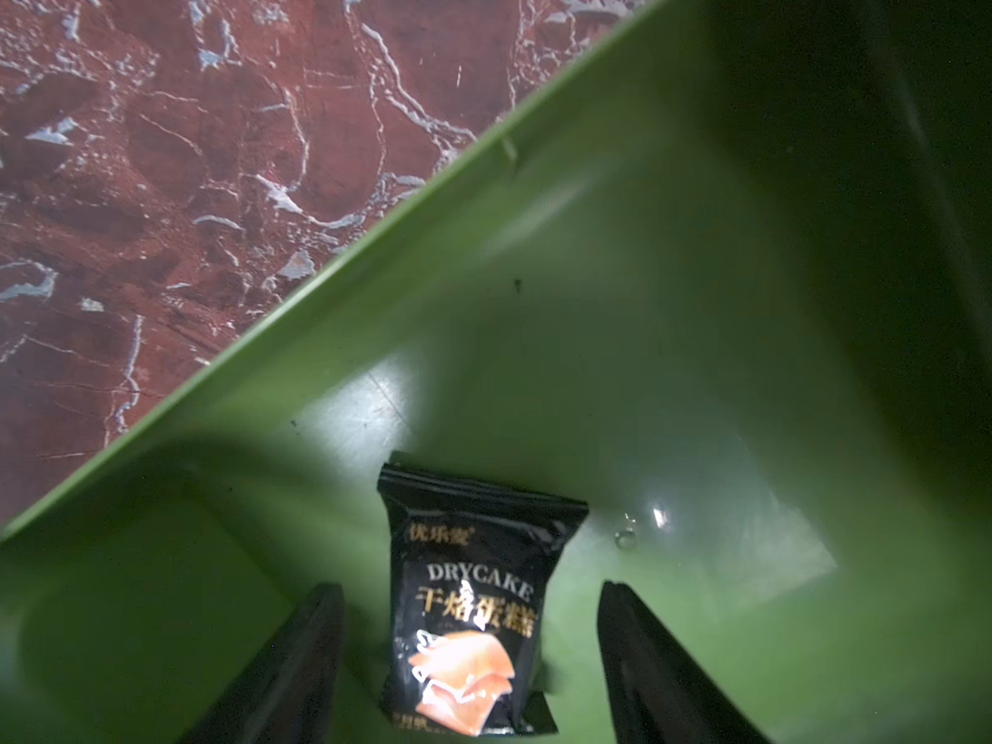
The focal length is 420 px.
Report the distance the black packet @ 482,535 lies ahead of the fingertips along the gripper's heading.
17 millimetres
